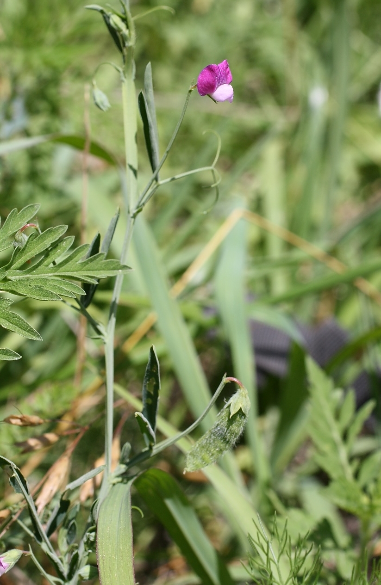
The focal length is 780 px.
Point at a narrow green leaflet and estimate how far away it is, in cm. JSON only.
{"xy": [150, 399], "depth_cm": 26.6}
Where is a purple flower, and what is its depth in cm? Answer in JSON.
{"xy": [216, 82], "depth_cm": 22.7}
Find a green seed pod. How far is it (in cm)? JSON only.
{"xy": [221, 433], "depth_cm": 24.2}
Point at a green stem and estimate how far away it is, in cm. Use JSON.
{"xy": [124, 255], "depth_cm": 25.9}
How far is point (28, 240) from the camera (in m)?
0.240
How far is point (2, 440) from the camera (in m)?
0.327
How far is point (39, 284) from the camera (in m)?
0.236
